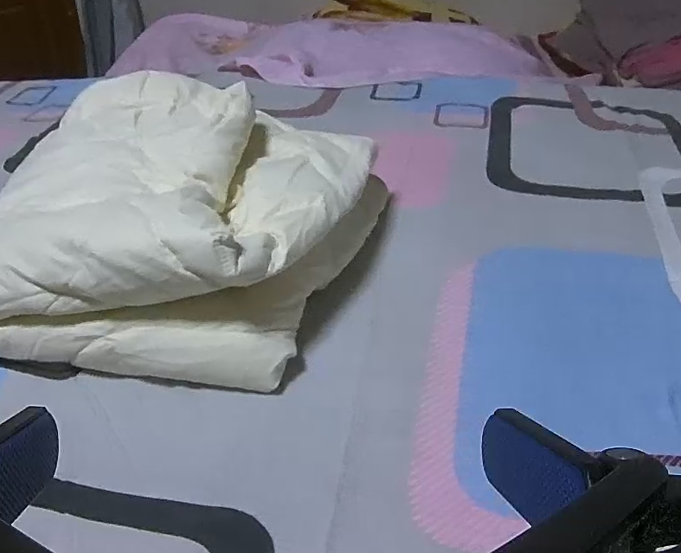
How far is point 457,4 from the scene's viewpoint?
212.6 cm

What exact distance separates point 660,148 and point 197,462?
62.6 cm

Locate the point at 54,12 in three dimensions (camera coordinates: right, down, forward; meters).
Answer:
(-1.097, -1.032, 2.194)

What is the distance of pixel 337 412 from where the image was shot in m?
0.37

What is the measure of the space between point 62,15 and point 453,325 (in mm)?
2341

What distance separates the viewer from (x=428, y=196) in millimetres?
594

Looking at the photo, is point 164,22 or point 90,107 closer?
point 90,107

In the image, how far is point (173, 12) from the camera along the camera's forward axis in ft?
7.29

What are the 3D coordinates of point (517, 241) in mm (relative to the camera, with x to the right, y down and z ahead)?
(147, -29, 523)

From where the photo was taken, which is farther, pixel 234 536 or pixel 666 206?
pixel 666 206

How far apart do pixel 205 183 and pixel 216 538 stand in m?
0.21

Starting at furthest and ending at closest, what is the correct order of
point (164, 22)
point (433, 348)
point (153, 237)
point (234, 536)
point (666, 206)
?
point (164, 22)
point (666, 206)
point (433, 348)
point (153, 237)
point (234, 536)

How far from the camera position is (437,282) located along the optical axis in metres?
0.48

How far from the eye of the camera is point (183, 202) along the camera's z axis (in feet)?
1.19

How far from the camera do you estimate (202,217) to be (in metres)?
0.36

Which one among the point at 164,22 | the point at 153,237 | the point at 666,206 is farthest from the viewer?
the point at 164,22

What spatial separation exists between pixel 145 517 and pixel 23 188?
24.3 centimetres

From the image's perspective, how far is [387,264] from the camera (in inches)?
19.65

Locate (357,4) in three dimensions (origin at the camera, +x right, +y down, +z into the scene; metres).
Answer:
(0.065, -0.830, 1.865)

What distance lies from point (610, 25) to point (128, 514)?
188.5cm

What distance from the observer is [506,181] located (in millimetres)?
615

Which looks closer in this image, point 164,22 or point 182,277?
point 182,277

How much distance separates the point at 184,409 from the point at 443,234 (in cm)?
26.6
